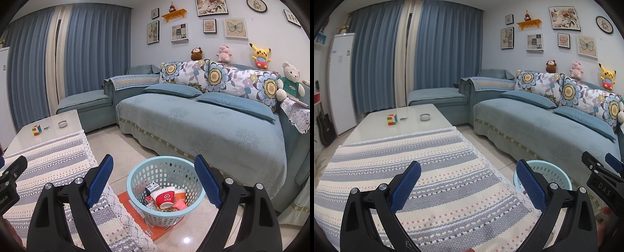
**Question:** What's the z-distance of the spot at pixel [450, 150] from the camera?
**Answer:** 44.2 cm.

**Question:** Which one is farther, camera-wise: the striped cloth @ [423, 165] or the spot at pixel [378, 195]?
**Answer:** The striped cloth @ [423, 165].

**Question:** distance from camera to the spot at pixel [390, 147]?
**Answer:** 42.9 cm.

